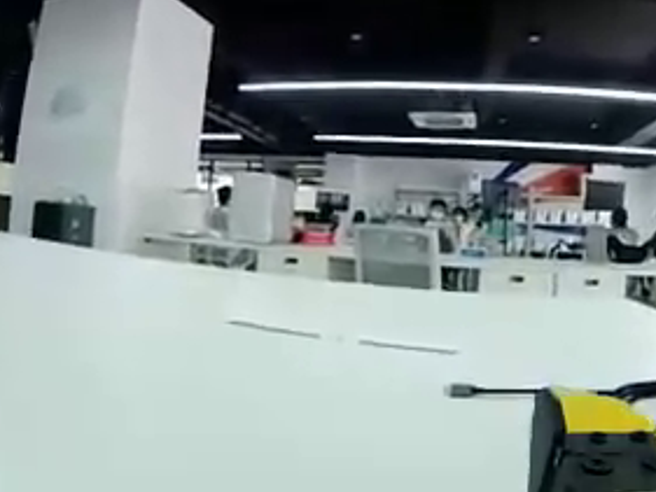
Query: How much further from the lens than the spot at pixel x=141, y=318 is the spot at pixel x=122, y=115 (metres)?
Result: Close to 2.31 m.
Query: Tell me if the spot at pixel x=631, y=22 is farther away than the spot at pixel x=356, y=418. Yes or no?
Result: yes
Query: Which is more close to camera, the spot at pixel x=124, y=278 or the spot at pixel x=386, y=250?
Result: The spot at pixel x=124, y=278 is the nearer one.
